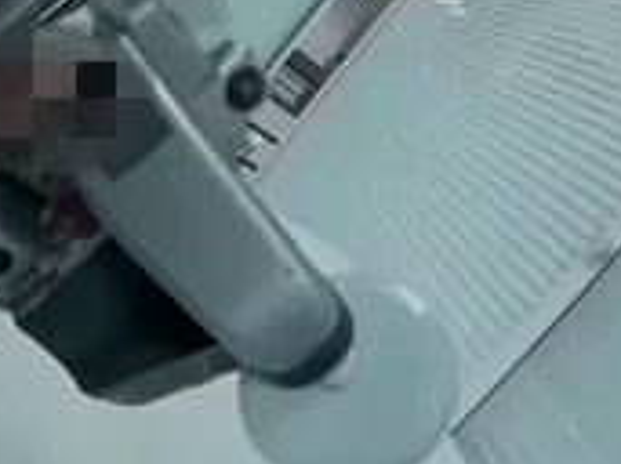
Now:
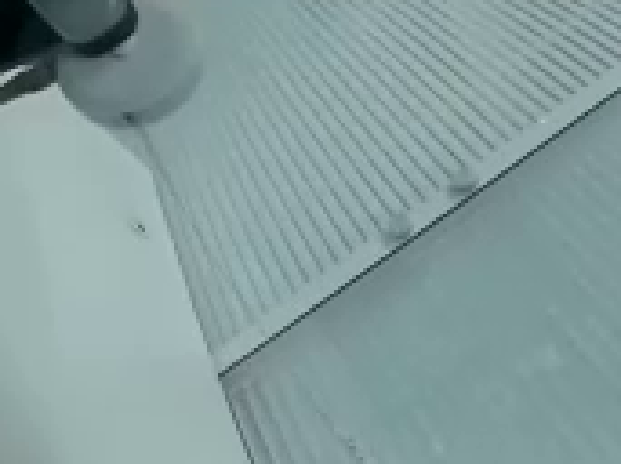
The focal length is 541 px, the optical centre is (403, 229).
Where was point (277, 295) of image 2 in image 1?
[493, 344]
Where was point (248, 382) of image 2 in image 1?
[482, 434]
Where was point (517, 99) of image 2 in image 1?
out of view
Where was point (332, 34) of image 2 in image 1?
[483, 86]
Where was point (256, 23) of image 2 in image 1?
[409, 98]
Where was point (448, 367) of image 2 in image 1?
out of view
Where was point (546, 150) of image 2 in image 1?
out of view
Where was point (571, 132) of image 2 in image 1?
out of view
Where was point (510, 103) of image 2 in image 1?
out of view
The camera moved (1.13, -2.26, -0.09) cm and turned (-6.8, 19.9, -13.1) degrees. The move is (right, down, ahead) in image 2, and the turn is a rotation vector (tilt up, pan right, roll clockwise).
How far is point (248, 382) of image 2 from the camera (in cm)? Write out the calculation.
In image 1: (482, 434)
Lens distortion: too large to triangulate
Depth: about 59.9 cm
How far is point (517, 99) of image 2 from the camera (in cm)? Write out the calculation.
In image 1: out of view, so can't triangulate
Depth: about 70.0 cm
